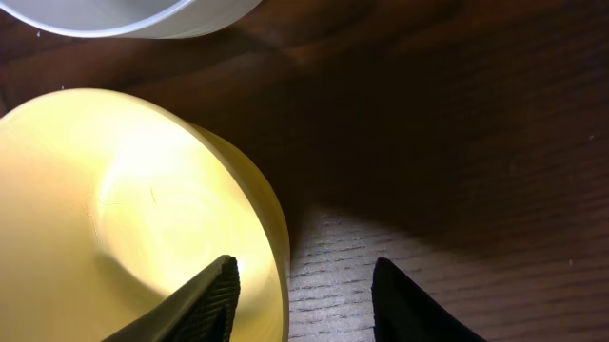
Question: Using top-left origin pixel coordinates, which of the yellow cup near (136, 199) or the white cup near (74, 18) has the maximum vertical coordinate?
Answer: The yellow cup

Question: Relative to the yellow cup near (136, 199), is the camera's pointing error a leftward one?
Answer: No

